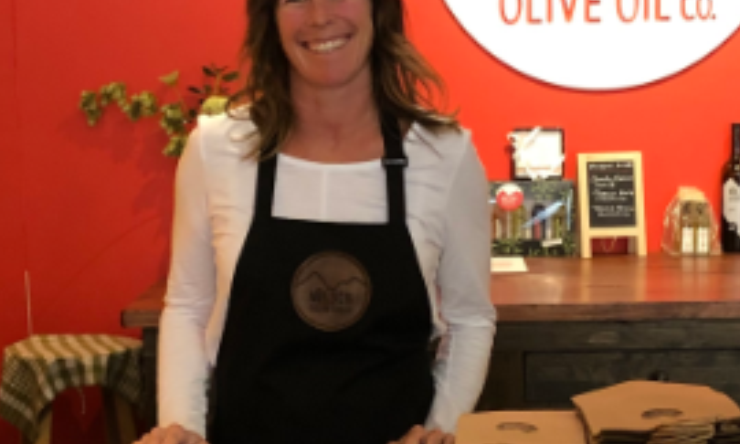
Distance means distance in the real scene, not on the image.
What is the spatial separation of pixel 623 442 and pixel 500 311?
155 cm

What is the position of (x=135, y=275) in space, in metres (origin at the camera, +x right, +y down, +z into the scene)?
(-0.70, 0.16, 4.01)

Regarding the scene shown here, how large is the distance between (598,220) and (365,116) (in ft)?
5.70

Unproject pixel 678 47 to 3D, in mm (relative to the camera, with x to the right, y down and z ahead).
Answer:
(895, -505, 3887)

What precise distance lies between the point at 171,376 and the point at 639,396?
88cm

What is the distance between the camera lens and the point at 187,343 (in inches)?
88.8

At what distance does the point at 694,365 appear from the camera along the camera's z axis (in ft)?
10.5

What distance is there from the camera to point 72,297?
13.2ft

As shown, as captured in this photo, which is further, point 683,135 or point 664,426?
point 683,135

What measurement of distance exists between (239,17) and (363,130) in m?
1.75

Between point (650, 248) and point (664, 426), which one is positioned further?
point (650, 248)

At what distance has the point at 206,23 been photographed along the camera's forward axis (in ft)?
12.9

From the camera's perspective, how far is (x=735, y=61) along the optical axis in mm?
3890

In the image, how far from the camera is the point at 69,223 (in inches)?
157

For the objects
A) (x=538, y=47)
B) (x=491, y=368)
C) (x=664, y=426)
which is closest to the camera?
(x=664, y=426)

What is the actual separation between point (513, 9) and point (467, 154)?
5.59 feet

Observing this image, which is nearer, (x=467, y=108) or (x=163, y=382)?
(x=163, y=382)

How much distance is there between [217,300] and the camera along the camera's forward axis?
2275 mm

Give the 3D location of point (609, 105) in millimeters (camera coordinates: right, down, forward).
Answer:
(702, -341, 3923)

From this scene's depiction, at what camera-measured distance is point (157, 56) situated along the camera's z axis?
3953mm

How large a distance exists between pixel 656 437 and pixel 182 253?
100cm

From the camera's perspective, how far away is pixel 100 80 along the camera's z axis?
3.96 meters

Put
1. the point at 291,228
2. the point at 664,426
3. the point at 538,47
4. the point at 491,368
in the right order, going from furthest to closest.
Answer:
the point at 538,47 → the point at 491,368 → the point at 291,228 → the point at 664,426
